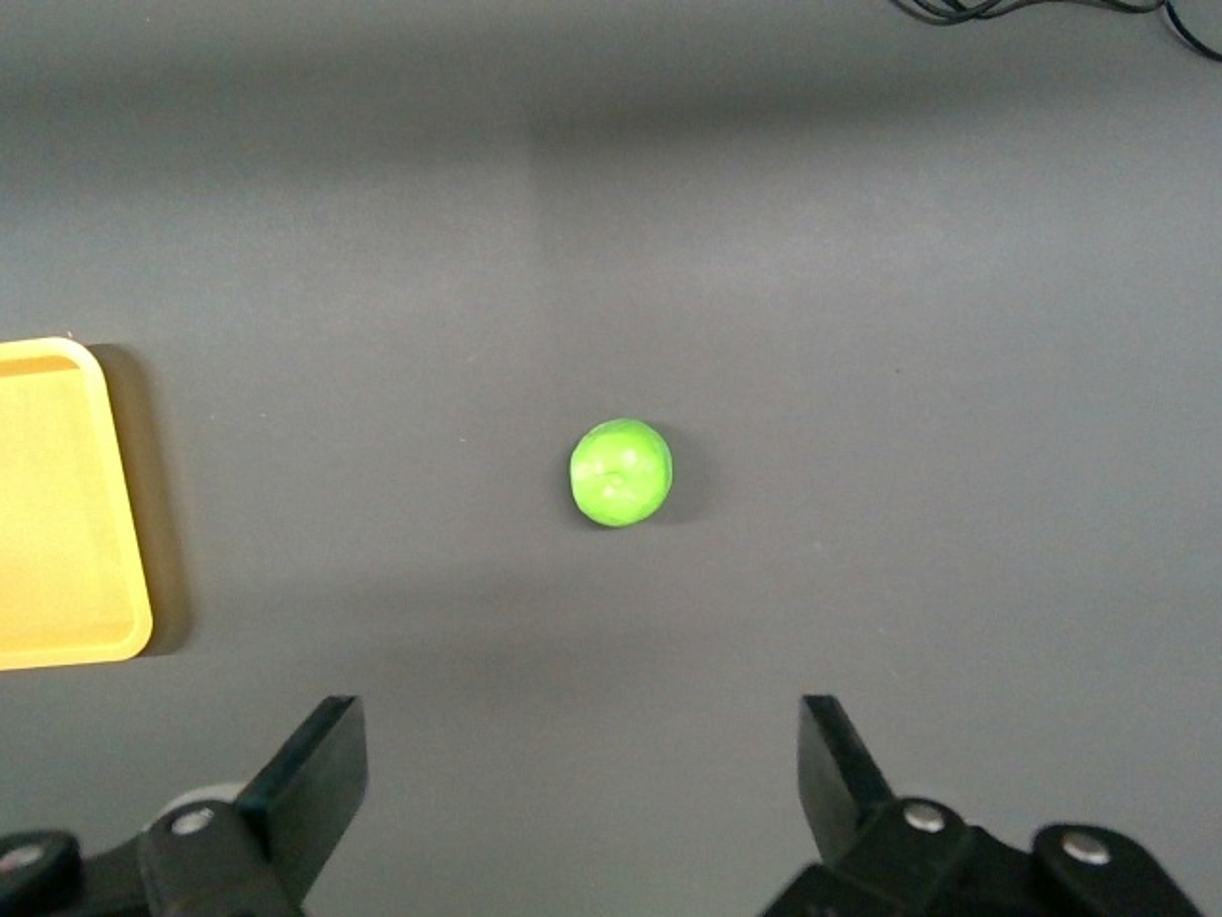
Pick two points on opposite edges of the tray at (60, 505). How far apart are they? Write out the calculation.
Physical span ≈ 26.7 cm
Edge pixels: (77, 342), (77, 663)
Span in the image = 663 - 342 = 321 px
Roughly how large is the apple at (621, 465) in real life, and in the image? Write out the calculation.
Physical span ≈ 7.6 cm
Edge pixels: (621, 419), (621, 526)
Span in the image = 526 - 419 = 107 px
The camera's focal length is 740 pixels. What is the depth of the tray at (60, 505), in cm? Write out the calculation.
Depth = focal length × physical span / span in the image = 740 × 26.7 / 321 = 61.6 cm
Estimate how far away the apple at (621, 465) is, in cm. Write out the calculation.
Depth = focal length × physical span / span in the image = 740 × 7.6 / 107 = 52.6 cm
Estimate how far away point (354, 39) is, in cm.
54.9
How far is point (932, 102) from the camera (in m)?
0.529
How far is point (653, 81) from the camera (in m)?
0.540
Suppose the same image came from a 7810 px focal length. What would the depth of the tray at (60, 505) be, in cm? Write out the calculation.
Depth = focal length × physical span / span in the image = 7810 × 26.7 / 321 = 649.6 cm
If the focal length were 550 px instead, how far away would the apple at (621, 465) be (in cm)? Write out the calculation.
Depth = focal length × physical span / span in the image = 550 × 7.6 / 107 = 39.1 cm
